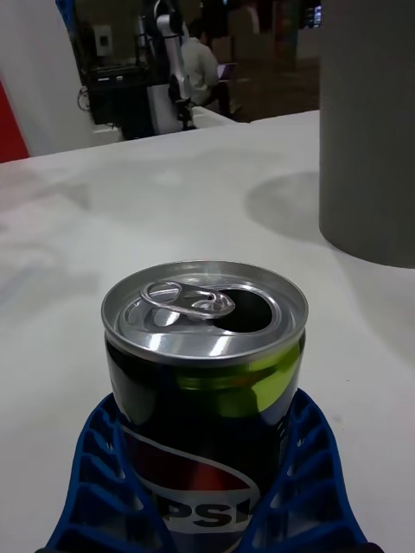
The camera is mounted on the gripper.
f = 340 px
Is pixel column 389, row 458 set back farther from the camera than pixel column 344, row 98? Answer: no
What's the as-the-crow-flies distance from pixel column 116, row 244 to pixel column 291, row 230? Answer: ~20.0 centimeters
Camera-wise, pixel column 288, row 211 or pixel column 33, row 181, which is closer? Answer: pixel column 288, row 211
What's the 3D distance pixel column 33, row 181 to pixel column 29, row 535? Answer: ~57.8 centimeters
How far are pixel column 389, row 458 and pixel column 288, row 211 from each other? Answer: ~30.6 centimeters
